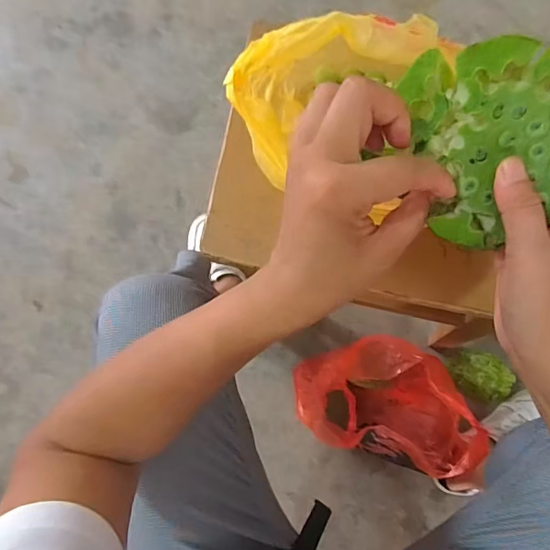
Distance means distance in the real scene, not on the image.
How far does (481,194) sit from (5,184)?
96.0 cm

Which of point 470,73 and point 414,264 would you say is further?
point 414,264

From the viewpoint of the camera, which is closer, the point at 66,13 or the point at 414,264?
the point at 414,264

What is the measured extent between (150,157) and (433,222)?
764mm

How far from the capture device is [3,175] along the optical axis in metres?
0.99

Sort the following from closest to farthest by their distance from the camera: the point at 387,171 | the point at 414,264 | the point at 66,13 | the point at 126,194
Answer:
the point at 387,171, the point at 414,264, the point at 126,194, the point at 66,13

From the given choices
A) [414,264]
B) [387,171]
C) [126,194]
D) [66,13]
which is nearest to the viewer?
[387,171]

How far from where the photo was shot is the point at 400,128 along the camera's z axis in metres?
0.25

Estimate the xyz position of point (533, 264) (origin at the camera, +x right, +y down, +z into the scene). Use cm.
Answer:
(13.8, -0.5, 22.9)

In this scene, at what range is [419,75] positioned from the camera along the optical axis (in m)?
0.26

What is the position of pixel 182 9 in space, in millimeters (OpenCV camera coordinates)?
(-159, -486, 985)

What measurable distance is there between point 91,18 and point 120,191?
34.8cm

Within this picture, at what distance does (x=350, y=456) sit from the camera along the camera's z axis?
738 millimetres

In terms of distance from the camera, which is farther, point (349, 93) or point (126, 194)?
point (126, 194)

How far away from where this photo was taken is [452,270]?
36.4 cm

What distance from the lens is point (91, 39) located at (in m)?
1.02

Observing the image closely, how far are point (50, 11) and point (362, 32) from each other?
0.89 m

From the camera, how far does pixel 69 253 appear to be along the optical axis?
0.93m

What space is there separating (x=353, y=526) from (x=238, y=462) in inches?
16.10

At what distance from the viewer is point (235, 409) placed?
1.425ft

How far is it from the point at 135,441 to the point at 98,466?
1.02 inches

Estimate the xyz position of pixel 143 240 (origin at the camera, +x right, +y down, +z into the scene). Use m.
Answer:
(-0.230, -0.053, 0.909)

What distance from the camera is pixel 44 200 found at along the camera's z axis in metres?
0.96
